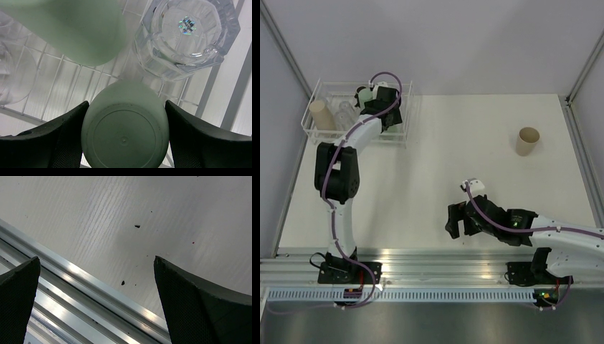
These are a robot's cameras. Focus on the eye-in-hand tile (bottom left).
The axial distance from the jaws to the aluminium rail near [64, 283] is 37 mm.
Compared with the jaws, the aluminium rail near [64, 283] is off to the left.
